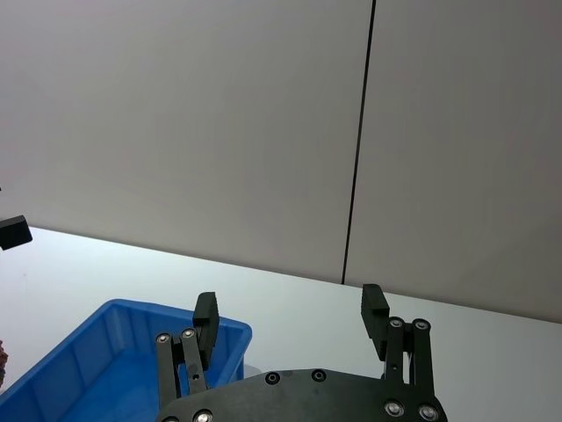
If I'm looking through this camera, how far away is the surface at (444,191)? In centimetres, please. ~47.4 centimetres
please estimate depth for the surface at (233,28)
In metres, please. ~0.468 metres
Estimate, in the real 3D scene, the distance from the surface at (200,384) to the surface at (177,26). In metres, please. ~0.499 metres
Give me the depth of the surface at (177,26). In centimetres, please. ~48.6 centimetres
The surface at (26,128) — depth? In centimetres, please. ~62.2 centimetres
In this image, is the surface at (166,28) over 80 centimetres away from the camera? no
